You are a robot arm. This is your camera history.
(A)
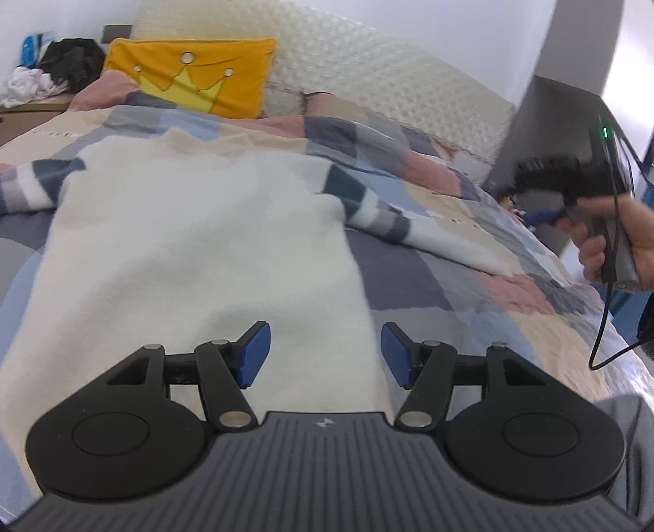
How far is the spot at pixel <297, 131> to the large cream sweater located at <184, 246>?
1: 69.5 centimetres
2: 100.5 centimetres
1
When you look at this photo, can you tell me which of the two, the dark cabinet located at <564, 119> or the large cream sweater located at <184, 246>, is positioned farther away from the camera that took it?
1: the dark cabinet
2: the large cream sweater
1
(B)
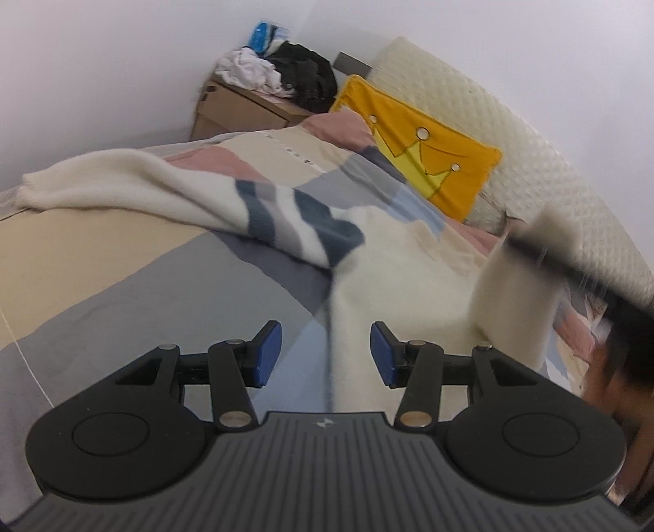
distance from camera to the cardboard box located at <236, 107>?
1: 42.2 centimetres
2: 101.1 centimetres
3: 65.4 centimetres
2
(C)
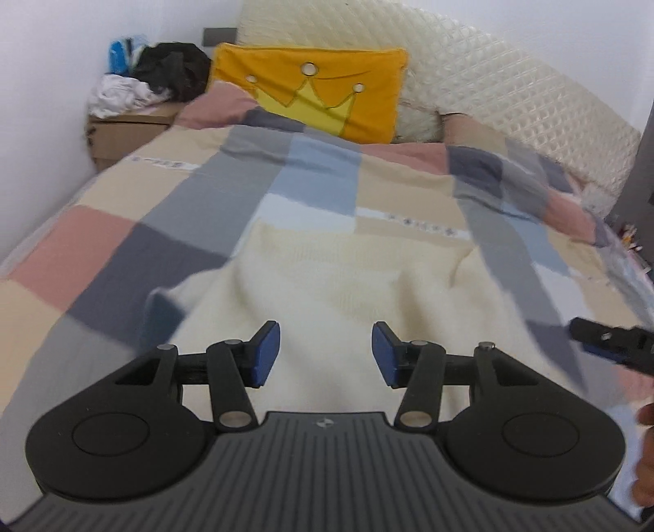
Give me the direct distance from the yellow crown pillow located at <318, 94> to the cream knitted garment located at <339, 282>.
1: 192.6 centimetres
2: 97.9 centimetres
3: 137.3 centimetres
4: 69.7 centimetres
4
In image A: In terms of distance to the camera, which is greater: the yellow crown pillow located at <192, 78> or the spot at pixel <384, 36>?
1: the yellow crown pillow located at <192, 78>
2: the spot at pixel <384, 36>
2
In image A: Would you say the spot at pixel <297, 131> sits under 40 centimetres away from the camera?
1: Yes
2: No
2
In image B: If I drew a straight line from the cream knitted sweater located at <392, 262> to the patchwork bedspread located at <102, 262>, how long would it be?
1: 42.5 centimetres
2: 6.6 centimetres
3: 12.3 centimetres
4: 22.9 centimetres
1
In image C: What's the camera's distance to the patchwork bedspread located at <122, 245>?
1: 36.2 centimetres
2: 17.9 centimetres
1
